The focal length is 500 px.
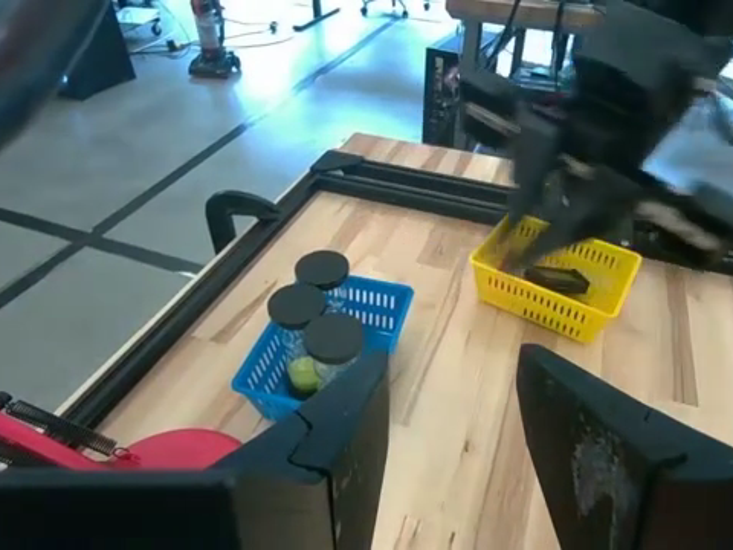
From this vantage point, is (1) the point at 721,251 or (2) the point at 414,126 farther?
(2) the point at 414,126

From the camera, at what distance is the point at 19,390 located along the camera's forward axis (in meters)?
1.55

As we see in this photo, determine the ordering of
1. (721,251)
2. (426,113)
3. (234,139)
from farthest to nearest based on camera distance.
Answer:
1. (234,139)
2. (426,113)
3. (721,251)

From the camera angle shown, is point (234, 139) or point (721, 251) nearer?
point (721, 251)

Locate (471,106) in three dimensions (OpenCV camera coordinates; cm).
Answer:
(6.8, -11.0, 31.8)

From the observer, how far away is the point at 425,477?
0.39 metres

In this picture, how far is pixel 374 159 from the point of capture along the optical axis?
768mm

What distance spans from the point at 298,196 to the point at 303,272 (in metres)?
0.28

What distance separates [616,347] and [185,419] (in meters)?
0.41

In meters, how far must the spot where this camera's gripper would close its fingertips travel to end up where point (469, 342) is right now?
0.39

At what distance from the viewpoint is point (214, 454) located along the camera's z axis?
38.3 cm

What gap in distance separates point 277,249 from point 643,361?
1.400ft

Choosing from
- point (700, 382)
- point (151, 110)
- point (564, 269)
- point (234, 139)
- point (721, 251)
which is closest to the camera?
point (721, 251)

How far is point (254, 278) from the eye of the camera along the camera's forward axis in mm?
577

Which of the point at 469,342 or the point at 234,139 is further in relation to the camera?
the point at 234,139

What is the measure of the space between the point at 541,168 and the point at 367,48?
13.383ft

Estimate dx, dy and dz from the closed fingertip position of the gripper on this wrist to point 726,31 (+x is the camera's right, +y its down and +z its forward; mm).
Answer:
(165, -147, 130)

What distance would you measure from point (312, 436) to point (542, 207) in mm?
261

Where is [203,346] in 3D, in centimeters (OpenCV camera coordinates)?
(-15.9, 7.0, 50.2)

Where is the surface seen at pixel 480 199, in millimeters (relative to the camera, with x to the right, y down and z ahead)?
(157, -104, 670)

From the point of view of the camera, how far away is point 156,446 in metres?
0.39

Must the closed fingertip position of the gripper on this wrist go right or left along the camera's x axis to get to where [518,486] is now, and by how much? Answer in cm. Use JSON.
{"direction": "right", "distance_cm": 9.8}

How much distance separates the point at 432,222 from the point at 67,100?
3381 millimetres

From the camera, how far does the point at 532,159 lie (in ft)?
0.91

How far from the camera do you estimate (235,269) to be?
57.9cm

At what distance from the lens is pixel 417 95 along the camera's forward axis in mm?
3210

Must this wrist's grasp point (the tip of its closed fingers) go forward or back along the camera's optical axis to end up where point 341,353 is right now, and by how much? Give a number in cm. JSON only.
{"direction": "forward", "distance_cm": 24.8}
